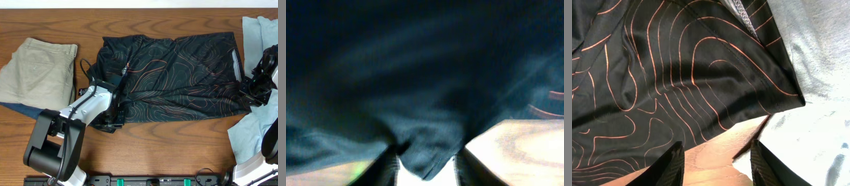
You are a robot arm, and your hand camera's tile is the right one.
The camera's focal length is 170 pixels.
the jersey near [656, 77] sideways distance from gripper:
5.4 centimetres to the left
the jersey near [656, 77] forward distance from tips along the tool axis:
6.8 centimetres
